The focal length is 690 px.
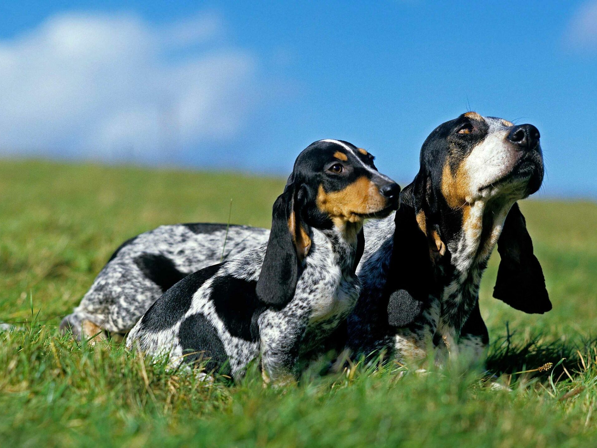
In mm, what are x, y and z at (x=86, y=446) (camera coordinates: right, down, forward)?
(-790, 828, 2588)

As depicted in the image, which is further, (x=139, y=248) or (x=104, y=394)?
(x=139, y=248)

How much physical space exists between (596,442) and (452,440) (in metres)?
0.82

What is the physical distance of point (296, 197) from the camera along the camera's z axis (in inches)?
159

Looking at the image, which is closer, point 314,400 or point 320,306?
point 314,400

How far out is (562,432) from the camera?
2955 mm

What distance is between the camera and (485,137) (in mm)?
4248

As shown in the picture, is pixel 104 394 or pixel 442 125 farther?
pixel 442 125

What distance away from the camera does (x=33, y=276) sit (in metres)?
6.94

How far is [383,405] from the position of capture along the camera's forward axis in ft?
9.36

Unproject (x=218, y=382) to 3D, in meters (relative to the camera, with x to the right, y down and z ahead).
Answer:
(-0.45, 0.89, 3.85)

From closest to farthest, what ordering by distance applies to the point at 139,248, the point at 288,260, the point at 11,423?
1. the point at 11,423
2. the point at 288,260
3. the point at 139,248

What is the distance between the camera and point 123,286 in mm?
5505

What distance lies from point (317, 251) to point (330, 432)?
1.55 metres

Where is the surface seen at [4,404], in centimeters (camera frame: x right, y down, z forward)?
(-126, 77, 299)

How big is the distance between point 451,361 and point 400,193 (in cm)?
108

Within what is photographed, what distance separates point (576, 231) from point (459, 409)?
1688 centimetres

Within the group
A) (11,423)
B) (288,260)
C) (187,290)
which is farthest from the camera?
(187,290)

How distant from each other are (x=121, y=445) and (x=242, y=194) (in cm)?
1764

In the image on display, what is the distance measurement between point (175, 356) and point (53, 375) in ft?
3.08

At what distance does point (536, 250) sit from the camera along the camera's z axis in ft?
40.5

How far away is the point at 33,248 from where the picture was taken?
7.58 metres

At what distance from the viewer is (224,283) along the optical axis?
4.35 meters
